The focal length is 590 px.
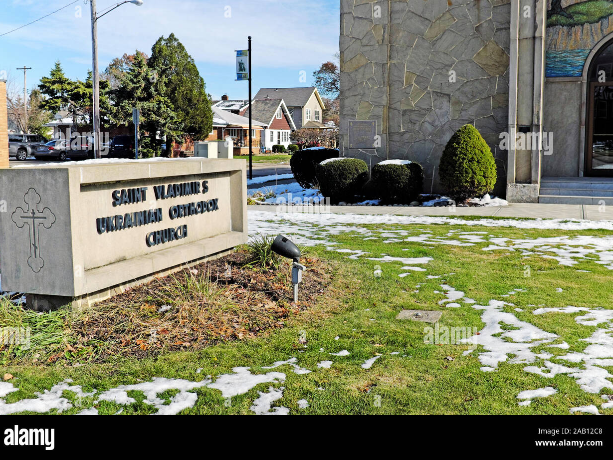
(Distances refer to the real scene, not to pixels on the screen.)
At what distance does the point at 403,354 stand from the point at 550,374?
112 cm

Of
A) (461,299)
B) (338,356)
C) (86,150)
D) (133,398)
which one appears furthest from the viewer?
(86,150)

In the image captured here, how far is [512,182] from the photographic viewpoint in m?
15.1

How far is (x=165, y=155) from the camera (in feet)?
133

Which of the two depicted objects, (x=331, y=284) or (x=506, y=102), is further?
(x=506, y=102)

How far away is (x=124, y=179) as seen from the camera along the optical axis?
590 centimetres

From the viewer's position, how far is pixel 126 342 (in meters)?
5.07

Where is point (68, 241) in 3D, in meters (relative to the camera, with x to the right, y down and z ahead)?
(-2.09, 0.10, 5.20)

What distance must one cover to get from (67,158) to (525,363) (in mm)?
40684

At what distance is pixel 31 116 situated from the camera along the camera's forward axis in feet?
229

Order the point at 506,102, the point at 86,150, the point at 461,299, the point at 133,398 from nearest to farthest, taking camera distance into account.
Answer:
the point at 133,398 < the point at 461,299 < the point at 506,102 < the point at 86,150

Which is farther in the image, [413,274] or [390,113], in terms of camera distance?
[390,113]

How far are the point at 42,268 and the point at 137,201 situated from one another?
1295mm

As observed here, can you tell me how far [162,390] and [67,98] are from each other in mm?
46471

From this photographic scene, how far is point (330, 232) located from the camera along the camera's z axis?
11026 mm

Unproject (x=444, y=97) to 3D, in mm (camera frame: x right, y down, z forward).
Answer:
(3707, -3567, 15919)

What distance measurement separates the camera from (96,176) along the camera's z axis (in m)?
5.46

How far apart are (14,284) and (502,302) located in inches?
192

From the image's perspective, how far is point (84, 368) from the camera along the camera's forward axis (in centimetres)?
462

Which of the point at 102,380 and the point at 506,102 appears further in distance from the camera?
the point at 506,102

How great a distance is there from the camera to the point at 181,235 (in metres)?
6.99

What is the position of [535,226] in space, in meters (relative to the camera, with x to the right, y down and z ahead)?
(4.41, -0.07, 11.42)

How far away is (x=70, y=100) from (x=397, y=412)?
158 ft
